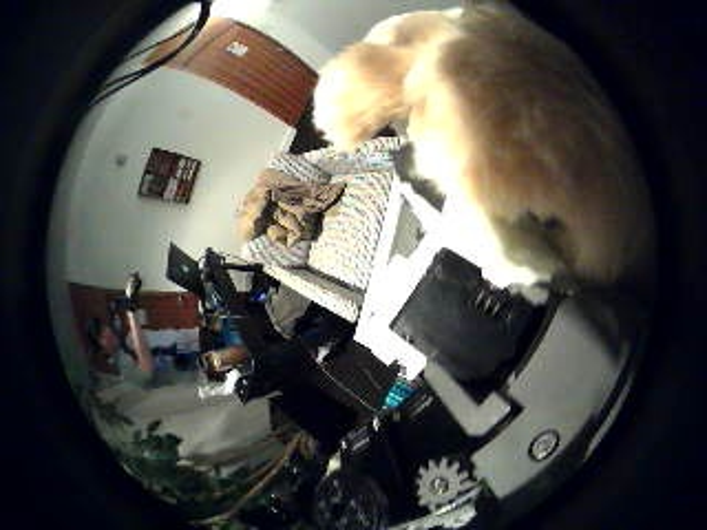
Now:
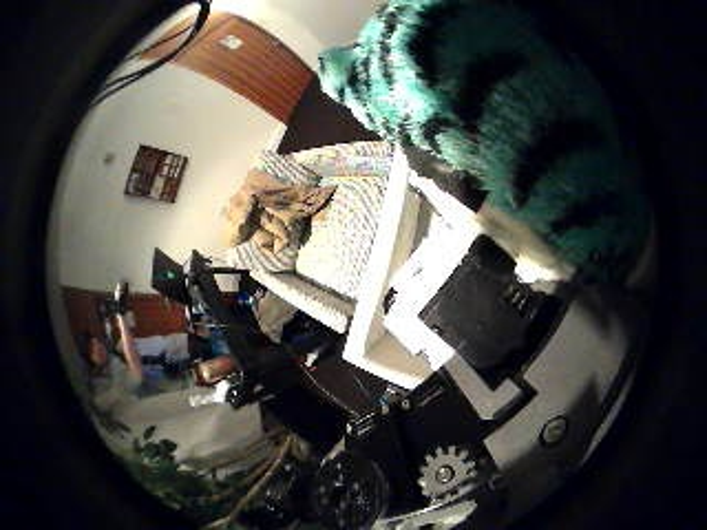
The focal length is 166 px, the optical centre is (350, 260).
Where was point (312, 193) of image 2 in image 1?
[323, 189]
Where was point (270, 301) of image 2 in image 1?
[283, 297]
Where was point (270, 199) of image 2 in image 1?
[283, 195]
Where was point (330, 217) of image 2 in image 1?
[341, 212]
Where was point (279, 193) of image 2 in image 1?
[292, 189]
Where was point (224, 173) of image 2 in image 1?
[236, 175]
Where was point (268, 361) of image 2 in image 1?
[280, 351]
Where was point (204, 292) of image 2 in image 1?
[218, 286]
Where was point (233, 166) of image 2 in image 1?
[245, 169]
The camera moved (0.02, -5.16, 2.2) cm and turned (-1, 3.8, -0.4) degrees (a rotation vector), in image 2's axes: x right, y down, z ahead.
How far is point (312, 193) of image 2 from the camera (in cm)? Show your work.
In image 1: (323, 189)
Lens distortion: small
Without the rotation = (323, 189) rotated by (1, -3.8, 0.4) degrees = (312, 184)
Disparity in y = 184 − 193 = -9 px, too small to triangulate
Depth by eye ≈ 83.5 cm
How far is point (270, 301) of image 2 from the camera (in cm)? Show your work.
In image 1: (283, 297)
Lens distortion: small
Without the rotation = (283, 297) rotated by (1, -3.8, 0.4) degrees = (270, 295)
Disparity in y = 295 − 301 = -6 px, too small to triangulate
Depth by eye ≈ 114.0 cm
